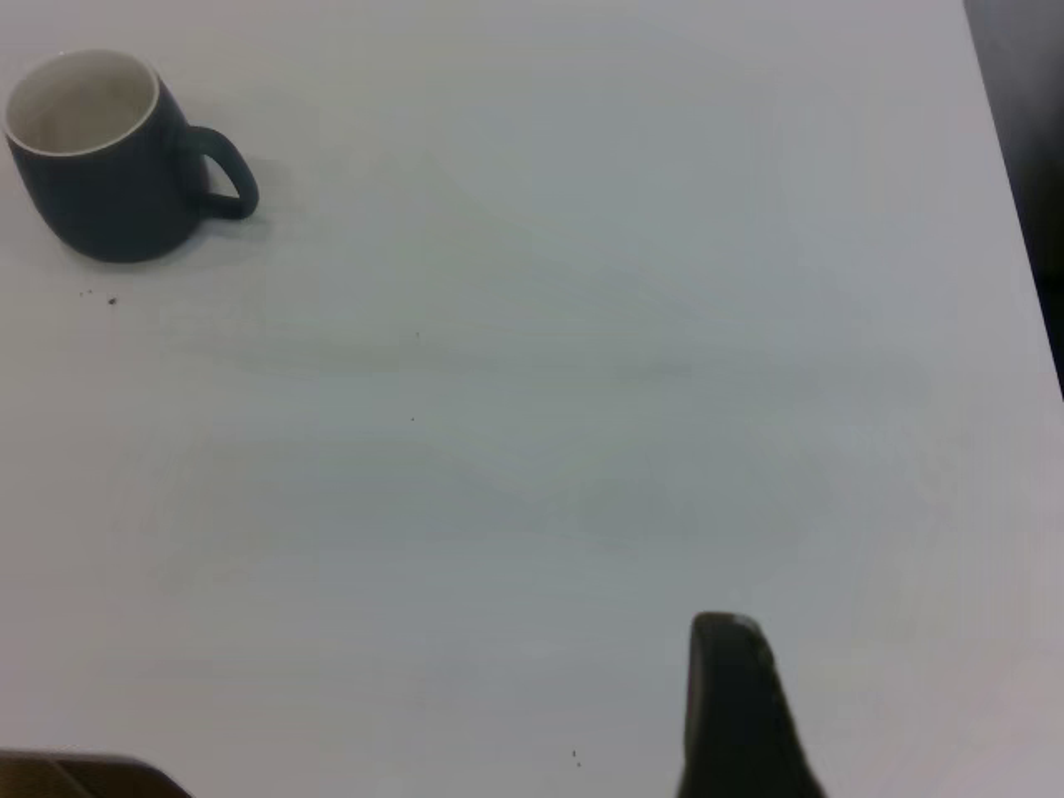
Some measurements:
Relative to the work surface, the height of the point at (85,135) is 0.054 m.
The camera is 0.463 m above the work surface.
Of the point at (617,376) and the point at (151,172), the point at (617,376) is lower.
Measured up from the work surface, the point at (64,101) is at 0.070 m.
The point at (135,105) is 0.070 m above the work surface.
